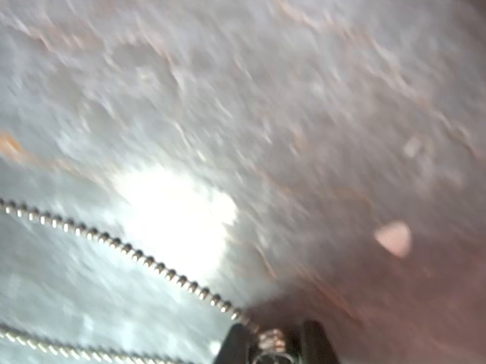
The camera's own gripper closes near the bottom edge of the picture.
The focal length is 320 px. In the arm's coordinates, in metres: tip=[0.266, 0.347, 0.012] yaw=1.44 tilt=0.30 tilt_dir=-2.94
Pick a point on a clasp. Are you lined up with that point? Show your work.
Clasp: at (271, 363)
Spot straight below the gripper: (274, 343)
Offset right in the image ≈ -0.001 m
Offset up in the image ≈ -0.005 m
Image right, in the arm's axes = (cos(yaw), sin(yaw)) = (cos(1.44), sin(1.44)) = (0.130, 0.991)
Image up, in the arm's axes = (-sin(yaw), cos(yaw)) = (-0.991, 0.130)
Move = offset right * image right + offset up * image up = -0.001 * (0.130, 0.991) + (-0.005) * (-0.991, 0.130) = (0.005, -0.002) m
Target = tip + move = (0.266, 0.347) + (0.005, -0.002) = (0.271, 0.345) m
Length of the move = sqrt(0.005^2 + (-0.002)^2) = 0.005 m
Lined up (within 0.02 m)? 0.005 < 0.02, so yes
